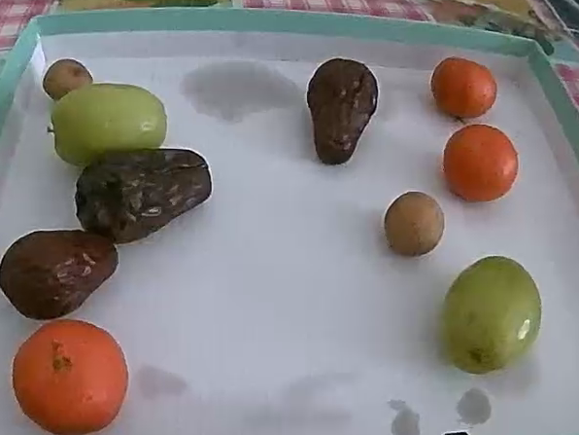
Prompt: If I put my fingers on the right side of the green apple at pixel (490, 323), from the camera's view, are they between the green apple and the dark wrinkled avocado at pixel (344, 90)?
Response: no

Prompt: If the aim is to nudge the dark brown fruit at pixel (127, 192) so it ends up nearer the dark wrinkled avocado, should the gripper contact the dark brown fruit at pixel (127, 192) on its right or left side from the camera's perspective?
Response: left

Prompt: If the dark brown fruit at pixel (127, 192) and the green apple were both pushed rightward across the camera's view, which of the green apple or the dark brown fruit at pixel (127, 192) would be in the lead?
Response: the green apple

